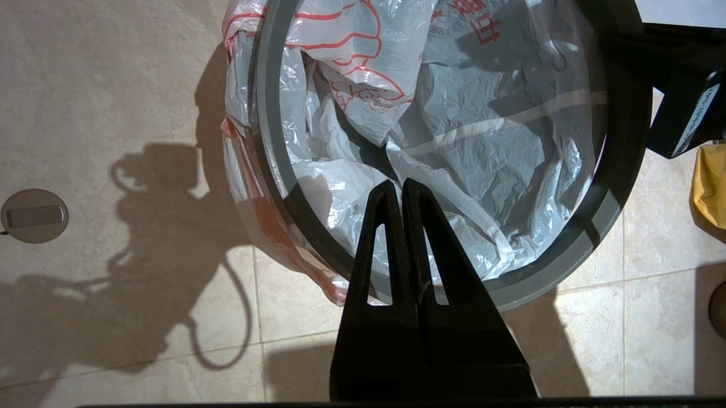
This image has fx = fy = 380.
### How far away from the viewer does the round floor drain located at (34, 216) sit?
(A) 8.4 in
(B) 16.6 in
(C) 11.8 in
(B) 16.6 in

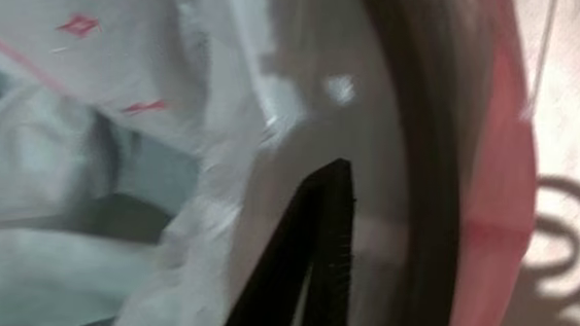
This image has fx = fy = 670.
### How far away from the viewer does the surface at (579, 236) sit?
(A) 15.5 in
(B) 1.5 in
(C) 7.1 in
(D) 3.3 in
(A) 15.5 in

